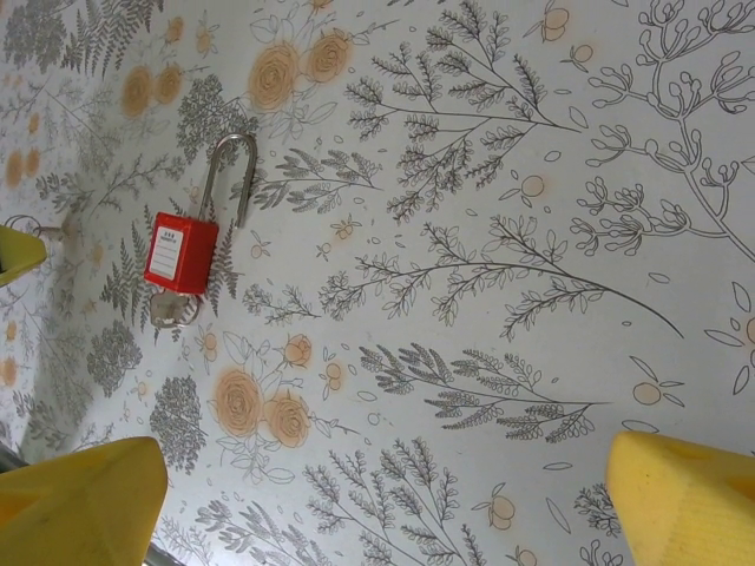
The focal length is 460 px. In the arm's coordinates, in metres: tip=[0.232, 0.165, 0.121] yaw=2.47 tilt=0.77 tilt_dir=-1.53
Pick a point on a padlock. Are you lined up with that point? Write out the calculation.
Padlock: pixel (179, 250)
Where the gripper would land, going straight down: (530, 396)
Error right in the picture ~ -0.196 m
Error up in the picture ~ 0.079 m
Picture right, in the arm's axes = (cos(yaw), sin(yaw)) = (cos(2.47), sin(2.47)) = (-0.783, 0.622)
Picture up, in the arm's axes = (-sin(yaw), cos(yaw)) = (-0.622, -0.783)
Move = error right * picture right + error up * picture up = -0.196 * (-0.783, 0.622) + 0.079 * (-0.622, -0.783) = (0.104, -0.184) m
Target = tip + move = (0.232, 0.165) + (0.104, -0.184) = (0.336, -0.019) m
Length of the move = sqrt(0.104**2 + (-0.184)**2) = 0.211 m
Lined up (within 0.02 m)? 0.211 >= 0.02, so no
